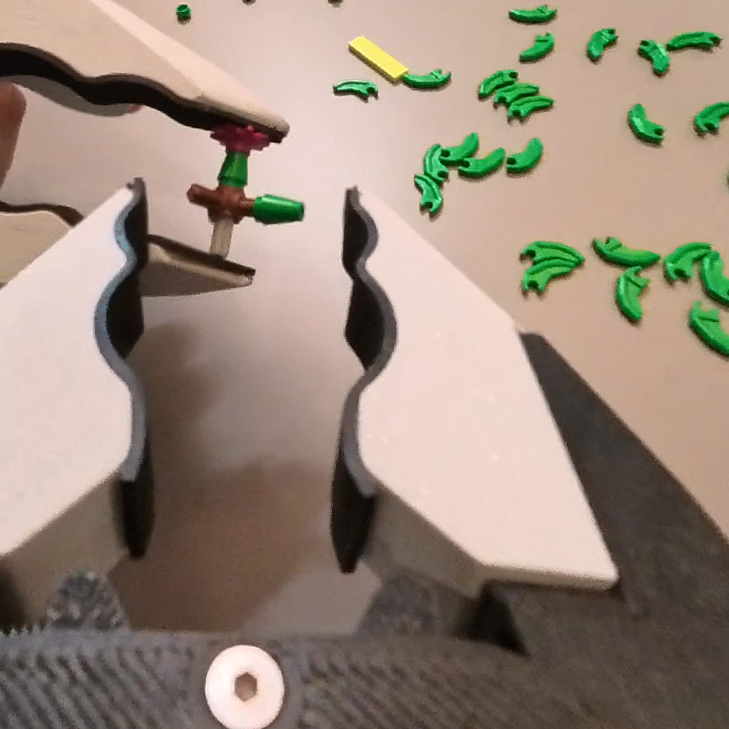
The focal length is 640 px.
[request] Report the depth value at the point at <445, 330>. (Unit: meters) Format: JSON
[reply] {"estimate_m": 0.096}
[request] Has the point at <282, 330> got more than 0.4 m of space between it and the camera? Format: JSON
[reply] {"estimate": false}
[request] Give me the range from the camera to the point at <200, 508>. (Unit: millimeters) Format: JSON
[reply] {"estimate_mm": 191}
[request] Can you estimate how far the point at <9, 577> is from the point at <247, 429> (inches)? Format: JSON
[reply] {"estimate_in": 5.5}
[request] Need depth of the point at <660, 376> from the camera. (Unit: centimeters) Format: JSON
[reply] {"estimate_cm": 20.8}
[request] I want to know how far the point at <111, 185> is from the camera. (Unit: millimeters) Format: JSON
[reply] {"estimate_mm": 241}
